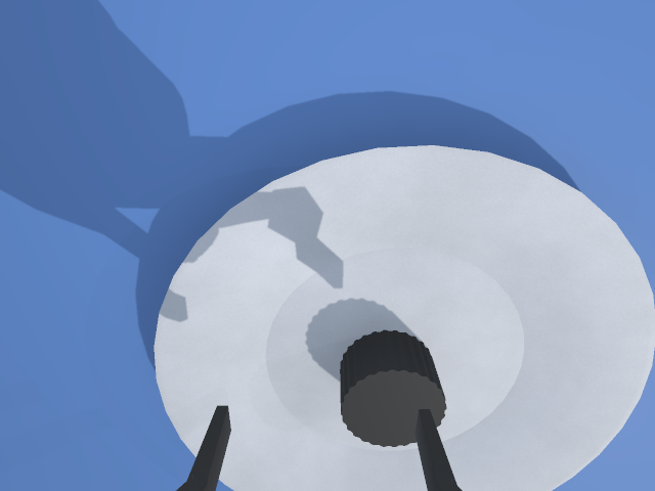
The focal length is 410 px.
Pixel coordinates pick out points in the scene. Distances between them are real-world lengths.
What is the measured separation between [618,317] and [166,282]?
0.662ft

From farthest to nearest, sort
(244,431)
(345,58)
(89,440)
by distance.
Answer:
1. (89,440)
2. (244,431)
3. (345,58)

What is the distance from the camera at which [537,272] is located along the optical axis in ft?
0.57

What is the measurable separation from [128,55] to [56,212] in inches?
2.99

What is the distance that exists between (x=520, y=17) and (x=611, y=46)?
1.40 inches

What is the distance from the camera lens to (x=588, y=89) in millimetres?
153

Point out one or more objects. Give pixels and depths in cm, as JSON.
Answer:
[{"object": "plate", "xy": [432, 271], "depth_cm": 18.2}, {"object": "cap", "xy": [388, 388], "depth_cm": 17.5}]

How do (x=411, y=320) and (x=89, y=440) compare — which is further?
(x=89, y=440)

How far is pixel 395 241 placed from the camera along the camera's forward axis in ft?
0.57

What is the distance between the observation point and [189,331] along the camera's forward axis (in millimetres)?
181

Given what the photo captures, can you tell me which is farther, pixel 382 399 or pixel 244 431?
pixel 244 431

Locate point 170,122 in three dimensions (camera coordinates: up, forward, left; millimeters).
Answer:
(49, 160, 62)

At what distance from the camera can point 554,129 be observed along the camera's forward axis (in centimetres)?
15.9

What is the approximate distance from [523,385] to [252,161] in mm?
173

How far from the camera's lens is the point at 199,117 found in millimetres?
159

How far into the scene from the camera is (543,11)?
0.466 ft

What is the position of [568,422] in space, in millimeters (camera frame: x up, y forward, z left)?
(-90, 205, -122)

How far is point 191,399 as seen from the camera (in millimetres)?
198
